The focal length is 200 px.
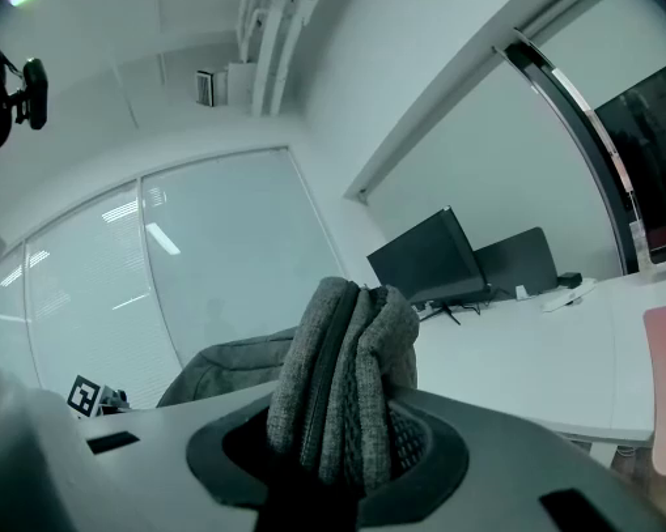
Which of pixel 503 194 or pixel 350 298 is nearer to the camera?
pixel 350 298

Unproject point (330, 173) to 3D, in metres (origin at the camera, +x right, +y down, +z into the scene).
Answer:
(-0.022, -0.786, 1.602)

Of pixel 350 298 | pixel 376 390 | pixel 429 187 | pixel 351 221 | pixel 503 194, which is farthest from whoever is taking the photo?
pixel 351 221

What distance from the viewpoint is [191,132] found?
1.27 m

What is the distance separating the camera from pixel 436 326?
834mm

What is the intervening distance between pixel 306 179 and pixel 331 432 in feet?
5.38

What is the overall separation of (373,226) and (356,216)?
16.1cm

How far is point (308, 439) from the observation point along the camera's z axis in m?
0.06

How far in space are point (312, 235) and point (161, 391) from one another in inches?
53.07

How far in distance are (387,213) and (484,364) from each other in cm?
120.6

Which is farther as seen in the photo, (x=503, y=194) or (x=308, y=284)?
(x=308, y=284)

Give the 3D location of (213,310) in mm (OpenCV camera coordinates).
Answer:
(-684, 245, 1011)

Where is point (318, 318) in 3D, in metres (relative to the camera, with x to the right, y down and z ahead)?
(-0.007, 0.024, 0.089)

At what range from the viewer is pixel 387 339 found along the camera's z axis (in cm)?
9.1

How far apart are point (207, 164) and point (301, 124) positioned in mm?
954

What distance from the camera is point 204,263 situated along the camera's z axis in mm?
1068

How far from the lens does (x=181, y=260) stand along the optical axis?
1016 millimetres

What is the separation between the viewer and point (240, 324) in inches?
41.07

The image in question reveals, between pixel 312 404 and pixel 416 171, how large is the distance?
1.32 metres

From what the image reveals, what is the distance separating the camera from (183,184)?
1145mm

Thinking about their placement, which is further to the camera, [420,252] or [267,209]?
[267,209]

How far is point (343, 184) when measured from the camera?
152.0 centimetres

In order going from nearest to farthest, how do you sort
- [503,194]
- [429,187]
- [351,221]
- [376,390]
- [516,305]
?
[376,390] → [516,305] → [503,194] → [429,187] → [351,221]
